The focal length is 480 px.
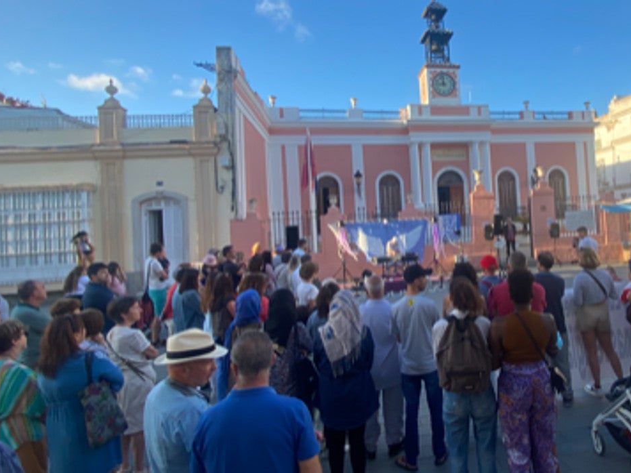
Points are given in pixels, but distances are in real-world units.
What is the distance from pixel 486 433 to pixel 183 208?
1159cm

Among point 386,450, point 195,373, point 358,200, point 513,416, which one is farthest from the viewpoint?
point 358,200

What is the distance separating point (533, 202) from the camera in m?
15.8

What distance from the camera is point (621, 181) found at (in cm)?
3180

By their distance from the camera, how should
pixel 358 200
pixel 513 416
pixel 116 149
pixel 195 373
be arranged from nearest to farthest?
pixel 195 373 < pixel 513 416 < pixel 116 149 < pixel 358 200

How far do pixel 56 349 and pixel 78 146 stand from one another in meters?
12.1

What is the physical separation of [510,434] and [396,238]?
9.85 m

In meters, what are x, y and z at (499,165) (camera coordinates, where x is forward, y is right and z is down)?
(22.73, 9.08, -3.49)

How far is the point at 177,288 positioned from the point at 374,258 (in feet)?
23.2

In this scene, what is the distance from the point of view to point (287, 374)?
3.48 meters

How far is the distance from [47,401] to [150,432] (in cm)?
104

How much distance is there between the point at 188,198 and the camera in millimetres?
13416

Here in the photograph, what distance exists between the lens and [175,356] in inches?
91.9

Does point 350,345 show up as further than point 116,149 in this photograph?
No

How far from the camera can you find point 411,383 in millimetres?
3718

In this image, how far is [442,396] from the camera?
3608 millimetres

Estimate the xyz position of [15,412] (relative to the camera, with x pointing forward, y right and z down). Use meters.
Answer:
(2.89, -1.71, 1.01)

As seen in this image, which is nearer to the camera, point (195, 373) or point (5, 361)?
point (195, 373)

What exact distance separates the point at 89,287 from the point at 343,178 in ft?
57.2

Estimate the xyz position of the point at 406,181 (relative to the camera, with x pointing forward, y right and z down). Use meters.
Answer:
(22.26, 4.35, -2.62)

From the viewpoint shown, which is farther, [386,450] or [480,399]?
[386,450]

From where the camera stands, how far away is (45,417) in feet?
9.94

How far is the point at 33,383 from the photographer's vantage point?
9.63 feet
